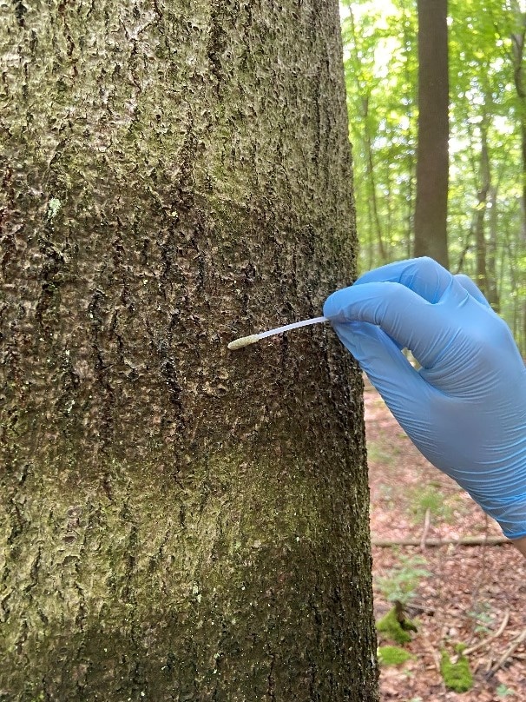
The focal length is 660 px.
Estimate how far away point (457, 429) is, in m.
1.746
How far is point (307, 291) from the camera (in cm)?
163.5
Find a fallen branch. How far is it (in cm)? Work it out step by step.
Location: (444, 541)
Edges: (371, 541), (510, 541)
Size in the image = 510 - 371 = 139 px
Actual size ≈ 86.1 cm
Distance from the camera = focal length · actual size / size in the image = 660 · 86.1 / 139 = 408.8 cm
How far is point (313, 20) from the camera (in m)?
1.641
